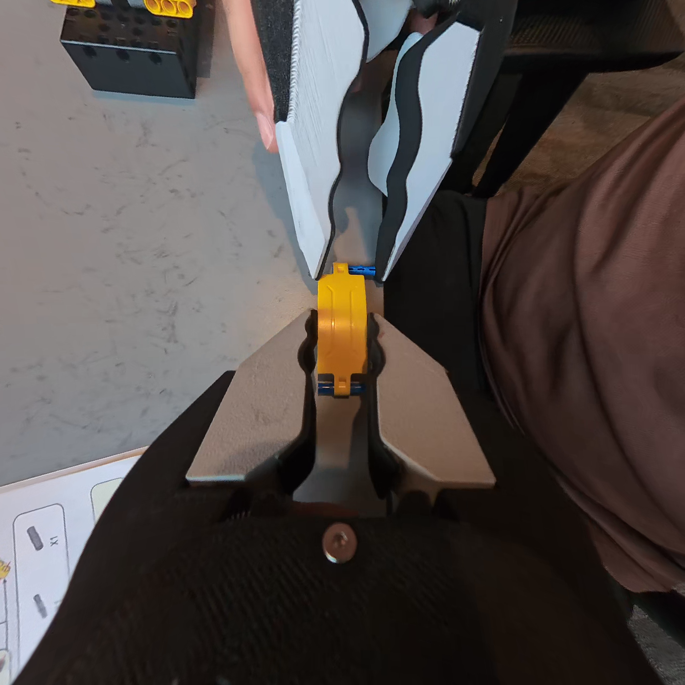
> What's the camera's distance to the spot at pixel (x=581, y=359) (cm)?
18.7
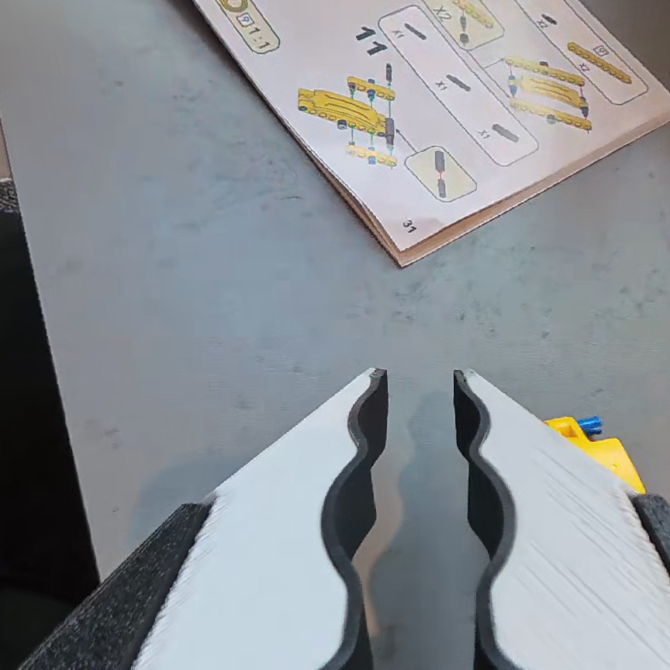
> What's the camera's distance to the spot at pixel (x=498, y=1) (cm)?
24.5
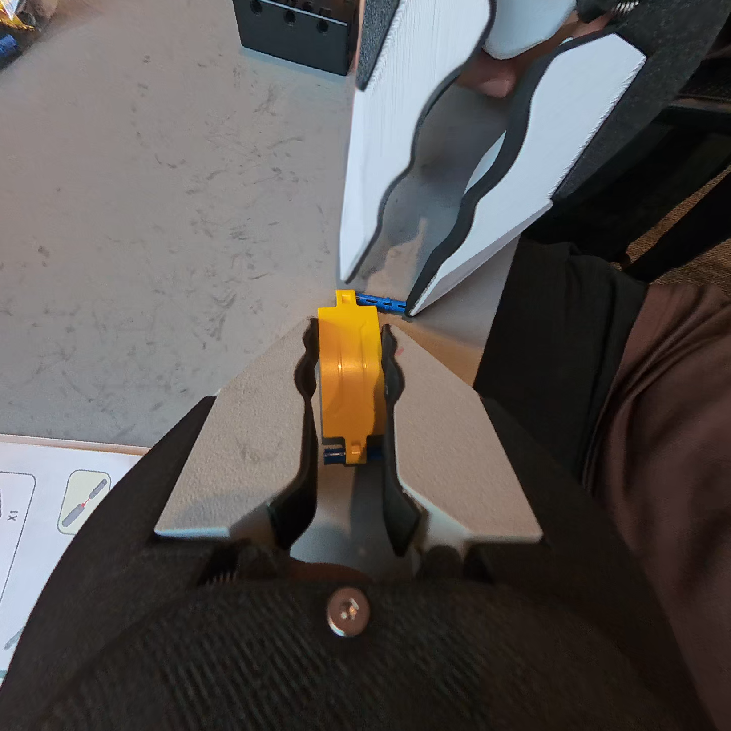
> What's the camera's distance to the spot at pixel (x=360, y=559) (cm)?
13.5
